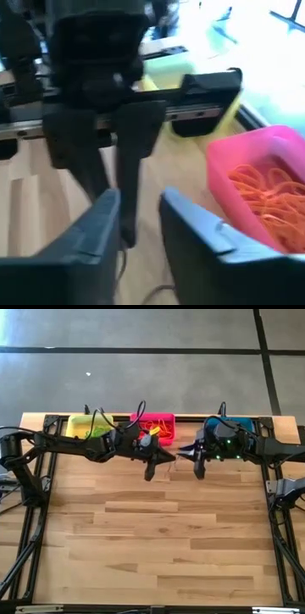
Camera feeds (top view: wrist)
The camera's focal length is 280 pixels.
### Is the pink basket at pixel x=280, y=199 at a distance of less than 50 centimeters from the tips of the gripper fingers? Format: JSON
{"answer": true}

